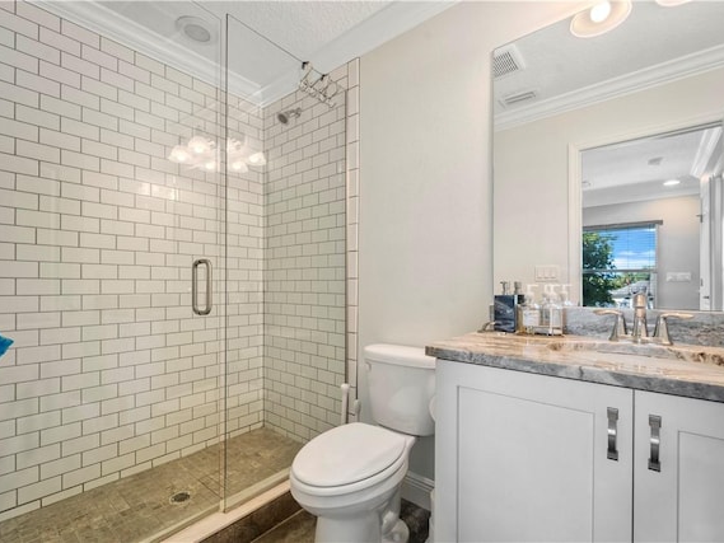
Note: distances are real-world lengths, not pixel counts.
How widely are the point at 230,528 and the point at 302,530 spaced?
12.5 inches

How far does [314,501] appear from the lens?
1.16m

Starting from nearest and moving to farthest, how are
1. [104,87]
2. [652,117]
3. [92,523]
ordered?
[652,117]
[92,523]
[104,87]

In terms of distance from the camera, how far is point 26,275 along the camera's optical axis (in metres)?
1.61

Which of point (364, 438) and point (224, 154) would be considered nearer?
point (364, 438)

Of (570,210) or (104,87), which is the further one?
(104,87)

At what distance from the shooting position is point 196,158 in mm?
2168

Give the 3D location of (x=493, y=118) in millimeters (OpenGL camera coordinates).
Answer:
(573, 668, -1542)

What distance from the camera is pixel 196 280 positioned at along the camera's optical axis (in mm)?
2131

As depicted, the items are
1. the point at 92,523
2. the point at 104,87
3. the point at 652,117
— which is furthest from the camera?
the point at 104,87

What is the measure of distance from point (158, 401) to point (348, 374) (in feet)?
3.61

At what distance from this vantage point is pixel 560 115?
4.74 ft

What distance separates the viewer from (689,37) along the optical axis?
1180 mm

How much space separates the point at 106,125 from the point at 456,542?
2.42 meters

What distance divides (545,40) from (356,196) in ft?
3.63

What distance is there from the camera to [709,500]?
74cm

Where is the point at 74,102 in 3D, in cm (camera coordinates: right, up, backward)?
(-143, 84, -176)

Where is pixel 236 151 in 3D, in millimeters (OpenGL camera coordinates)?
(-802, 760, -2244)

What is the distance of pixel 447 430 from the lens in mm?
1097

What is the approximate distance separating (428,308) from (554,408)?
0.84 meters

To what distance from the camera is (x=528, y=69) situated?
4.87 ft

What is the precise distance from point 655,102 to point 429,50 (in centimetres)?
99

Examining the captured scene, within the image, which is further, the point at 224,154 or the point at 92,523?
the point at 224,154
